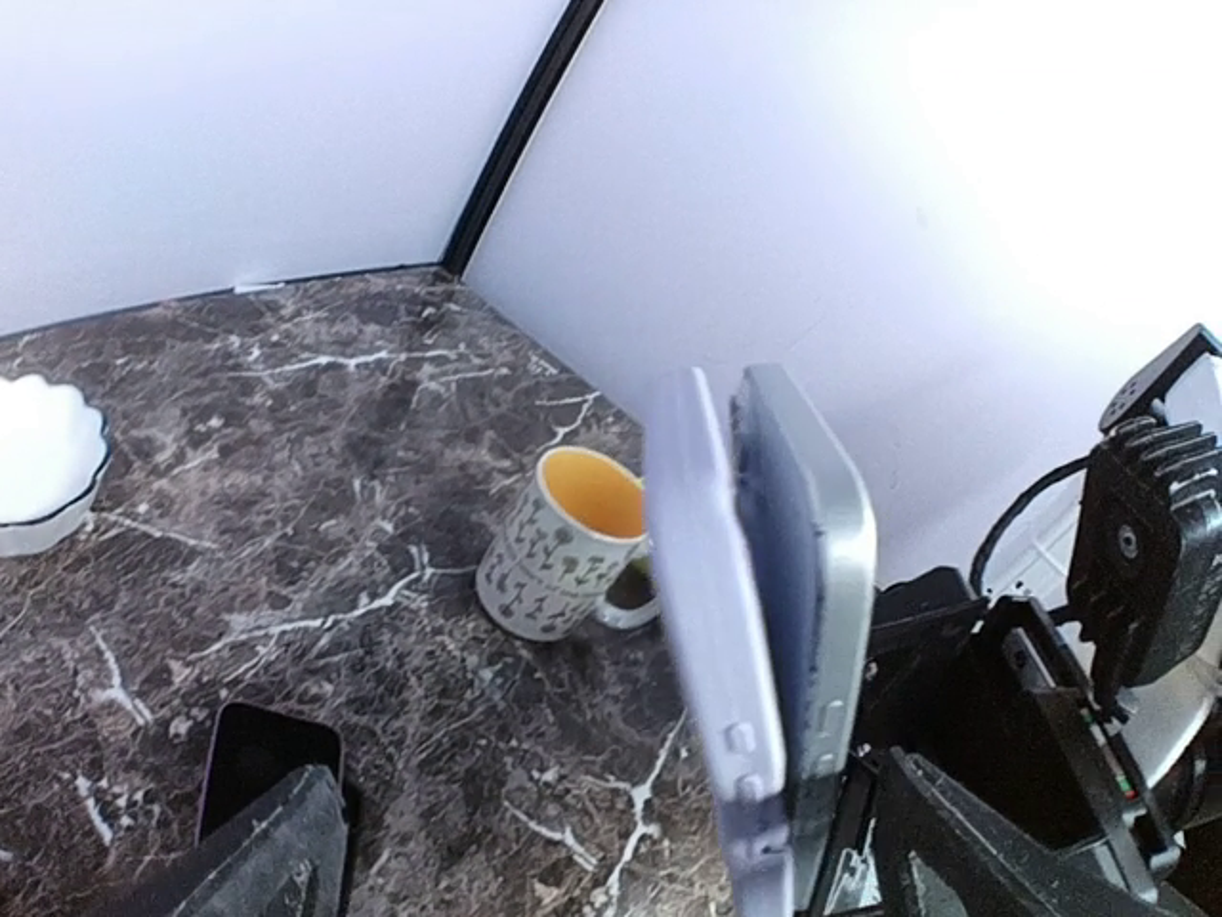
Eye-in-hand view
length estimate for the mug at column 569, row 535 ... 0.139 metres
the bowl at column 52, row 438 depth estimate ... 0.337 metres
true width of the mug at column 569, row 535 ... 0.081 metres
